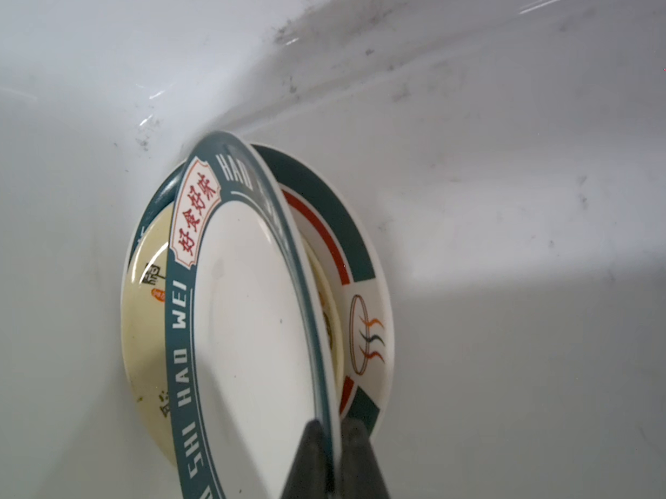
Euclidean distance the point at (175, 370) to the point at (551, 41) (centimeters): 22
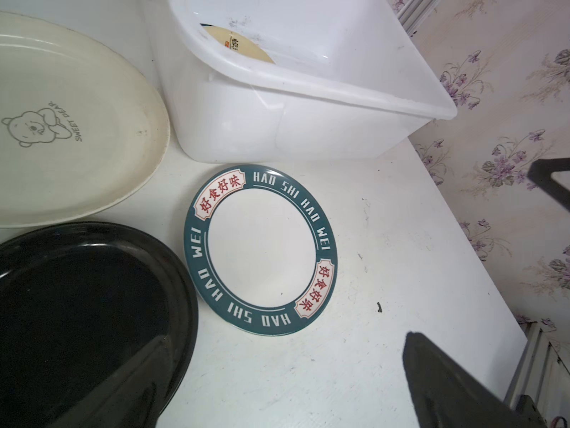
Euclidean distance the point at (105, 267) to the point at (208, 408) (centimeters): 13
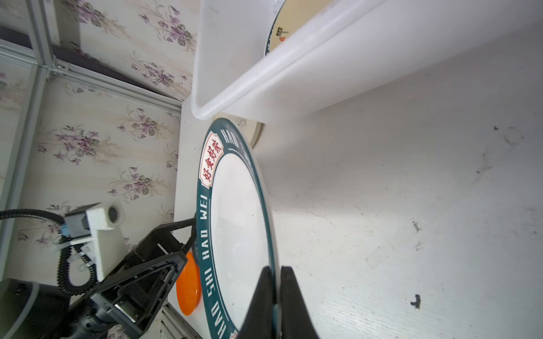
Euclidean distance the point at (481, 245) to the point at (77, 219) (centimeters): 41
